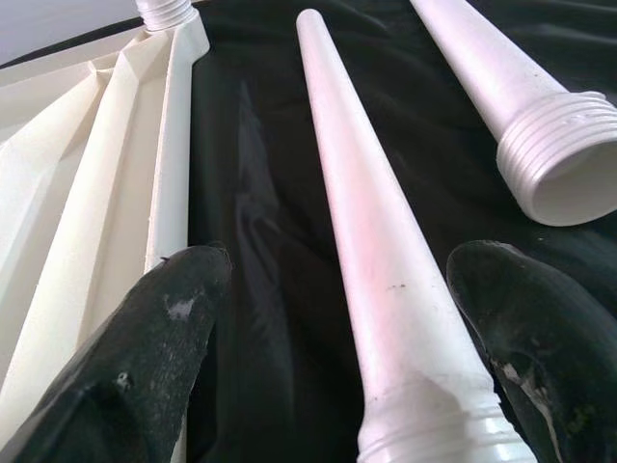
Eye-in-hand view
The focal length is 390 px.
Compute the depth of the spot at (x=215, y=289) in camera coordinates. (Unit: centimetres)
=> 8.8 centimetres
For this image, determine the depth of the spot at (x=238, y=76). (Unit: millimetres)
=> 333 millimetres
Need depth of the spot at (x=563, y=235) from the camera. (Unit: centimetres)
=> 16.9 centimetres
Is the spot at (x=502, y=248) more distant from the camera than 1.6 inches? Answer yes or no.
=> Yes
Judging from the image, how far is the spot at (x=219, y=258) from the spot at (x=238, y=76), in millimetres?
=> 279 millimetres
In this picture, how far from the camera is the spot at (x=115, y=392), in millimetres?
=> 56 millimetres
